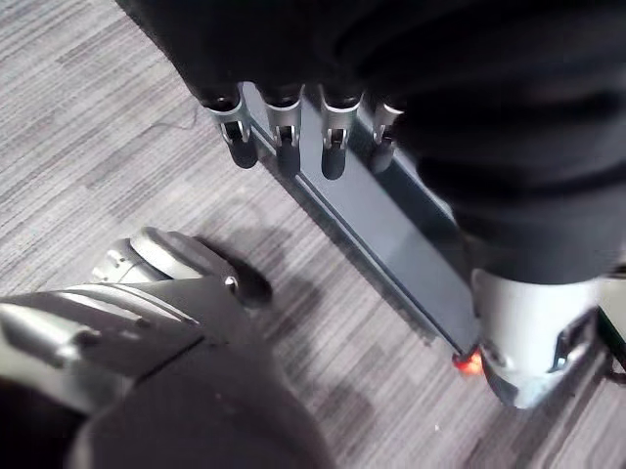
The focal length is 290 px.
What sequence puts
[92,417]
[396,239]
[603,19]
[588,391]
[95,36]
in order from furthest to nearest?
[588,391] > [95,36] > [396,239] > [92,417] > [603,19]

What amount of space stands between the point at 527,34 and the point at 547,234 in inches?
1.73

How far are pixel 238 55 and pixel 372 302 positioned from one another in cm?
59.9

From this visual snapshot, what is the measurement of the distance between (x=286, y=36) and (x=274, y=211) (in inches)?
21.19

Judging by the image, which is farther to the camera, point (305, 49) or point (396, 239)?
point (396, 239)

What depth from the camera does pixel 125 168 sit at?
21.15 inches

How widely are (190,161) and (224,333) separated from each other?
487mm

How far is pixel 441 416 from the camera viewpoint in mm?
651

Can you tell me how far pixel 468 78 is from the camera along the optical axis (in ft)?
0.173

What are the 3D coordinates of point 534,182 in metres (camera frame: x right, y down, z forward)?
(0.043, -0.012, 0.060)

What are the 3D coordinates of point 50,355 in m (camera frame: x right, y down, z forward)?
(-0.072, 0.030, 0.078)

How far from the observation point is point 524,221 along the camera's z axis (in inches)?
2.66

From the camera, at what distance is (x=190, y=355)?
11.4cm

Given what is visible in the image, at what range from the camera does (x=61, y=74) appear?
0.522 metres

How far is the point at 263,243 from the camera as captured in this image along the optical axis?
0.589 m

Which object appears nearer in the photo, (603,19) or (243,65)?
(603,19)

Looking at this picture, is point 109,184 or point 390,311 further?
point 390,311

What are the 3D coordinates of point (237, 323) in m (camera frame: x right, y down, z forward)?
(-0.061, 0.058, 0.214)

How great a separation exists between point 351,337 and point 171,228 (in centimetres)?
41.2

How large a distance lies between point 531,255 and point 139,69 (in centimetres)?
69.9

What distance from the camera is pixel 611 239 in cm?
6.8

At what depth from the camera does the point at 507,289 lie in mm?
87

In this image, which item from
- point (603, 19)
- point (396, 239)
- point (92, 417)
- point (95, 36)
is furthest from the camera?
point (95, 36)
